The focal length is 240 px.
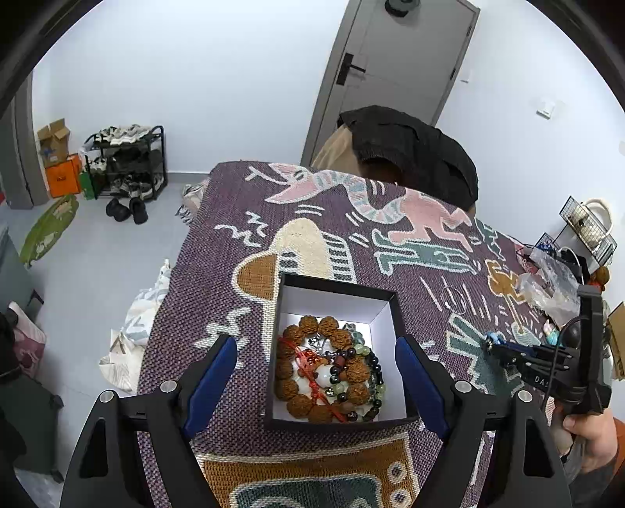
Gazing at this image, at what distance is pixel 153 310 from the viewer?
0.35m

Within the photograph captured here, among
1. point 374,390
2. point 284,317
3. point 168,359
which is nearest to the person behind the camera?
point 168,359

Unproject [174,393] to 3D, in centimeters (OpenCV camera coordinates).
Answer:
(-4.8, 4.2, 6.5)

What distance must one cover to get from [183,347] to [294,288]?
109 millimetres

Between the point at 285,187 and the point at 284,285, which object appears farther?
the point at 285,187

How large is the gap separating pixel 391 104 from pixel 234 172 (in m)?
1.50

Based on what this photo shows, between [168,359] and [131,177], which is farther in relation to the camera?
[131,177]

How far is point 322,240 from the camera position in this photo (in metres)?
0.32

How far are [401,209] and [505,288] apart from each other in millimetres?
281

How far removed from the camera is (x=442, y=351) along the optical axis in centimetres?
24.9

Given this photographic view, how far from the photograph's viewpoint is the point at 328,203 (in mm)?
394

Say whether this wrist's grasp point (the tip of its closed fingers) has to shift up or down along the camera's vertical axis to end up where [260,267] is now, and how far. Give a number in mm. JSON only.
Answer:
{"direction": "up", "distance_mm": 40}

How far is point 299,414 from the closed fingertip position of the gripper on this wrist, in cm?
8.0

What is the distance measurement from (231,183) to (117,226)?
1384mm

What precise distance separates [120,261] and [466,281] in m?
1.49

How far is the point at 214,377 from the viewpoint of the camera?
0.08 metres

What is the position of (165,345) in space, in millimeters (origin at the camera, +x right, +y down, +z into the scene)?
(-124, 61, 166)

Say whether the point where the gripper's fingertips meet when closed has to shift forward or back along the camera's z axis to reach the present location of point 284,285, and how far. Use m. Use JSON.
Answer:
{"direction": "forward", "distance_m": 0.070}

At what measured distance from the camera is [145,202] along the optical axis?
4.383 ft

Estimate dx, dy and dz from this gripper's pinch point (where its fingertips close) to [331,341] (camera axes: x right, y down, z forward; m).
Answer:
(0.015, 0.025, 0.072)

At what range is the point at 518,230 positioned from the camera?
2.724 ft

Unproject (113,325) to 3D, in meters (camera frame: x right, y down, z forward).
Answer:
(-0.920, 0.247, 0.797)

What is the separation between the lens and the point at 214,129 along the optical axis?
4.284 feet

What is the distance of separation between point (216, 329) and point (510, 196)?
4.359ft

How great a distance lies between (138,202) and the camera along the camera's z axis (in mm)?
1217

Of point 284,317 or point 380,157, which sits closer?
point 284,317

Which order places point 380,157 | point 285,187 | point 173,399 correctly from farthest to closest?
point 380,157 > point 285,187 > point 173,399
